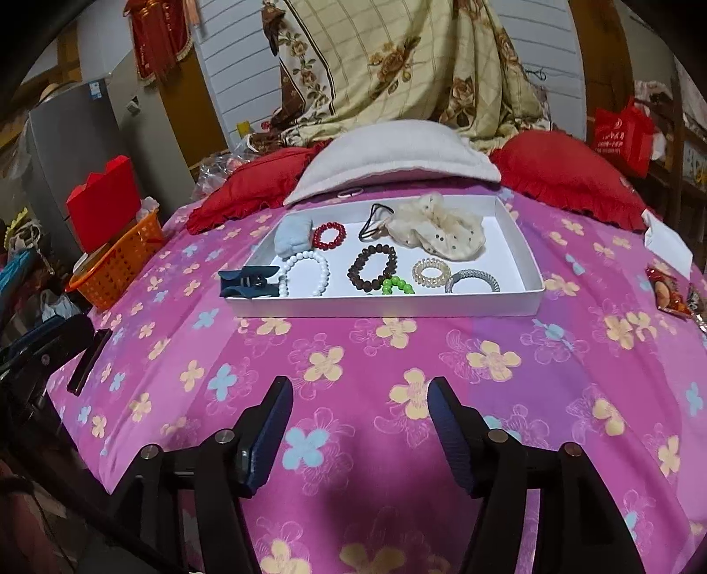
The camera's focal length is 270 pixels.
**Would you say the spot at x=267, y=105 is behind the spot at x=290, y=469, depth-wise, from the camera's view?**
Yes

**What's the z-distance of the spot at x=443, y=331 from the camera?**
23.5 centimetres

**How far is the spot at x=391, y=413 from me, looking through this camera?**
19.2 centimetres

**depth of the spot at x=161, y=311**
37.7 centimetres

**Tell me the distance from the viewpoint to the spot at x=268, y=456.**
7.7 centimetres

